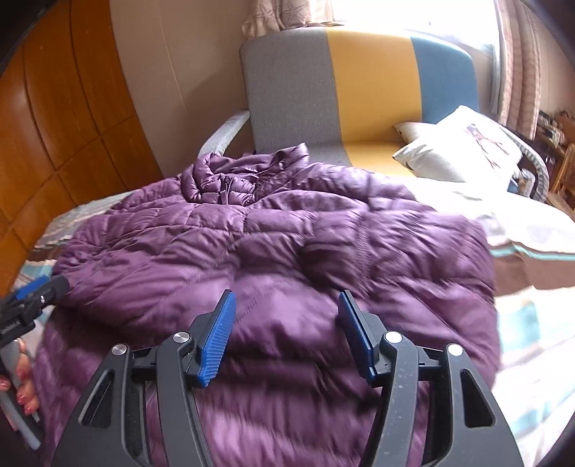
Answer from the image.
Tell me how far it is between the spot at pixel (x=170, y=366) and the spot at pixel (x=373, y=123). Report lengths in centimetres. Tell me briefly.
Roughly 99.4cm in a straight line.
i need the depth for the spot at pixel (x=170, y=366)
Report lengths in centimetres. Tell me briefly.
About 5.7cm from the camera.
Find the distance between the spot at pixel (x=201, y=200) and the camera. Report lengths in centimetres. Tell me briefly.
I'd estimate 25.0cm.
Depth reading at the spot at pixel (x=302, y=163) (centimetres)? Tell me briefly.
I'd say 25.6cm.
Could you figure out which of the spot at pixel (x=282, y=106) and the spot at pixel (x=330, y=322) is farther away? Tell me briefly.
My answer is the spot at pixel (x=282, y=106).
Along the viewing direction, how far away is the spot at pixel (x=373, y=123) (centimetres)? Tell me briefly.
That's 79.5cm.
